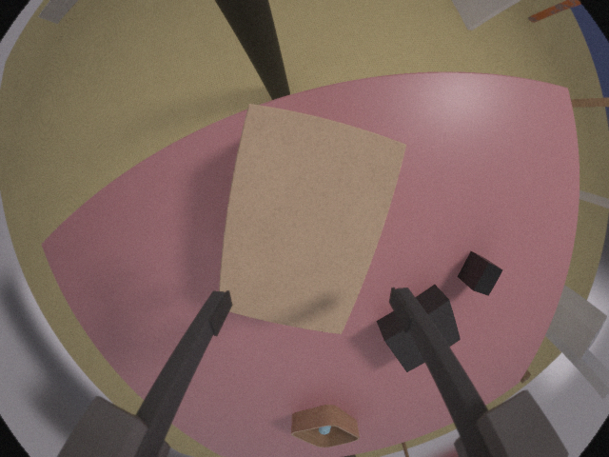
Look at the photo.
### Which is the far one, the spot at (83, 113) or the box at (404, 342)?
The spot at (83, 113) is further.

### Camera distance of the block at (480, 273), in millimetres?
172 mm or so.

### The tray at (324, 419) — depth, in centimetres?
Close to 24.7 cm.

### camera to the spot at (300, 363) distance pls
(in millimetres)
The depth is 240 mm.

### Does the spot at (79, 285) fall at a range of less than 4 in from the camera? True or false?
false

